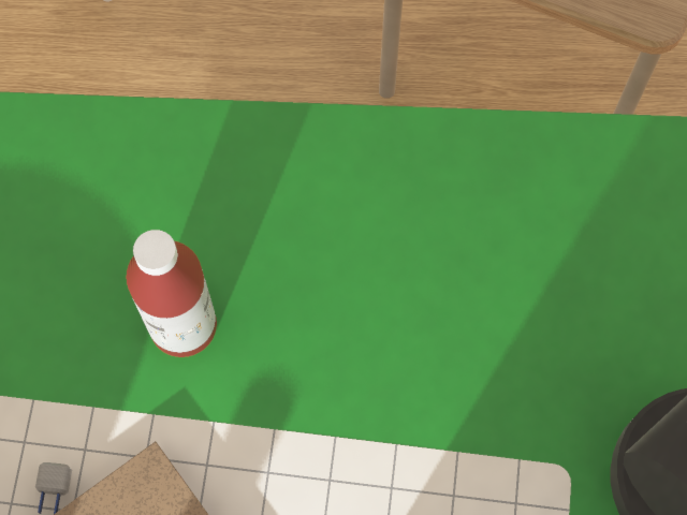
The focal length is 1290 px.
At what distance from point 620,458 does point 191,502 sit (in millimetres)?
340

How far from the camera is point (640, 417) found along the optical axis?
102.3 cm

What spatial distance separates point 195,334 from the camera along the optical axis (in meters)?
1.032

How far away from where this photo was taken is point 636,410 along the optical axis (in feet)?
3.479

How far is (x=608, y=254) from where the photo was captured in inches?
43.63

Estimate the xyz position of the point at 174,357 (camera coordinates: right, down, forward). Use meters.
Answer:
(-0.141, 0.084, 1.075)

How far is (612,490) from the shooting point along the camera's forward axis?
3.384 ft

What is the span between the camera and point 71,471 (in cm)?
103.2

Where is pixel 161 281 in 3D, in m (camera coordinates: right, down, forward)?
(-0.132, 0.018, 0.935)

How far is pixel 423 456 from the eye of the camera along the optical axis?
1046 millimetres

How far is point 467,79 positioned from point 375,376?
4.012ft

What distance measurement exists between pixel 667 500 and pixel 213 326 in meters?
0.386

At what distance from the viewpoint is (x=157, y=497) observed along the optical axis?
1.011 metres

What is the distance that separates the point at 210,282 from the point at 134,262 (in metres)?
0.156

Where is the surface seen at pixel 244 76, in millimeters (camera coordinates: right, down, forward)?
(-171, -311, 2210)

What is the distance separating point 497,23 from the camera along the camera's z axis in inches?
88.51
